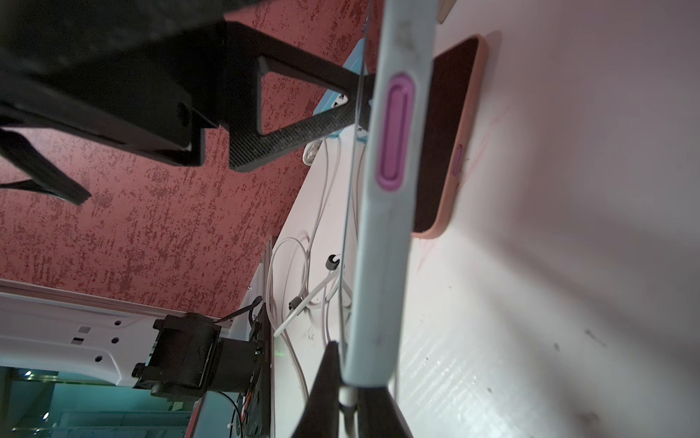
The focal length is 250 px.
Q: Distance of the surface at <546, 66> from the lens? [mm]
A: 133 mm
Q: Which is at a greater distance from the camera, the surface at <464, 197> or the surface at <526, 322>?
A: the surface at <464, 197>
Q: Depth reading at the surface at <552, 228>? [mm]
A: 109 mm
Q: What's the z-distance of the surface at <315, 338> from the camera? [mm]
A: 265 mm
